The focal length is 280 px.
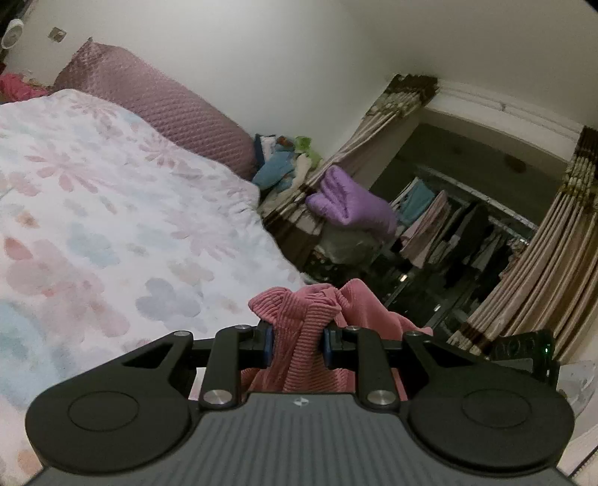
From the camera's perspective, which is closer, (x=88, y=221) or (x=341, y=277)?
(x=88, y=221)

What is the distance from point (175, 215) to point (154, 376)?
1099 millimetres

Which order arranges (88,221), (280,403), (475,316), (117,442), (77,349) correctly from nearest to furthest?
(117,442)
(280,403)
(77,349)
(88,221)
(475,316)

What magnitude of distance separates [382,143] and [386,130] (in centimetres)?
12.6

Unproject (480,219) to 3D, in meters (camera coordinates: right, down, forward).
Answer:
(1.596, -0.278, 2.089)

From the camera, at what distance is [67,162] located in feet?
2.267

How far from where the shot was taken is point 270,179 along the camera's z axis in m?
2.236

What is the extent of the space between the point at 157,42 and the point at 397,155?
244.7 centimetres

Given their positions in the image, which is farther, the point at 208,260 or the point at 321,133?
the point at 321,133

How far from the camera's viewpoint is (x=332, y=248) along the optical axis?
213.2 cm

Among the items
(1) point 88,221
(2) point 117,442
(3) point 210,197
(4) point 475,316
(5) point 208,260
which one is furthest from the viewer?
(3) point 210,197

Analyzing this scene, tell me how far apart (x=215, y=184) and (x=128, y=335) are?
1.457 metres

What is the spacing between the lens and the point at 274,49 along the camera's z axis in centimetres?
196.8

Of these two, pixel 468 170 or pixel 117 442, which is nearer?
pixel 117 442

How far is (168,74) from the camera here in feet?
5.690

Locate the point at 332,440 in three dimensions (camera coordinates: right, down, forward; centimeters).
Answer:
(0.7, 4.0, 4.9)

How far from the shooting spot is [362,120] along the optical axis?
8.160ft

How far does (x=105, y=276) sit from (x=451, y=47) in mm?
2615

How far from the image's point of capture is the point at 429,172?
2420 mm

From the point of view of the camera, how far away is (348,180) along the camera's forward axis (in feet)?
6.475

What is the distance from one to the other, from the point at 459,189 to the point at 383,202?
833 millimetres

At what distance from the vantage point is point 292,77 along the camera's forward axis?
7.094 ft

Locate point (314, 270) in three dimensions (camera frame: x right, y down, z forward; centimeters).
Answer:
(10.9, 14.8, 217.6)
